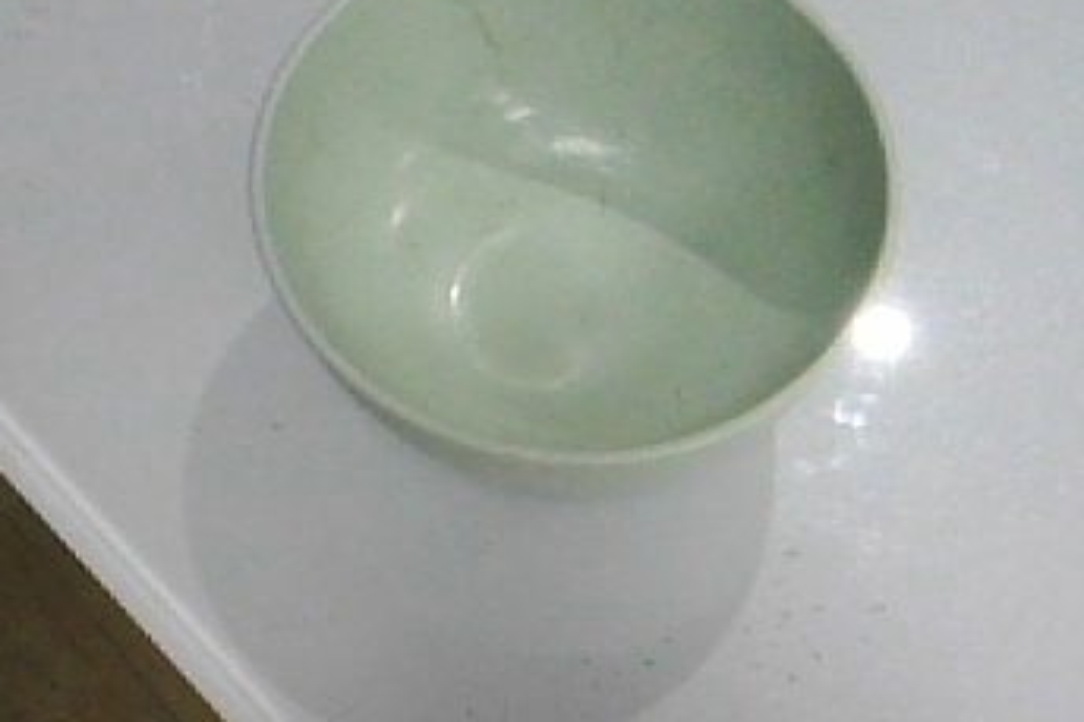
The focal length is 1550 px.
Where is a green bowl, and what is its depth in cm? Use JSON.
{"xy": [571, 178], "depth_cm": 37.1}
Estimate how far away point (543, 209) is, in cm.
37.0
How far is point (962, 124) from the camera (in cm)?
40.3
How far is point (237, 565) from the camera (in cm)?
35.3
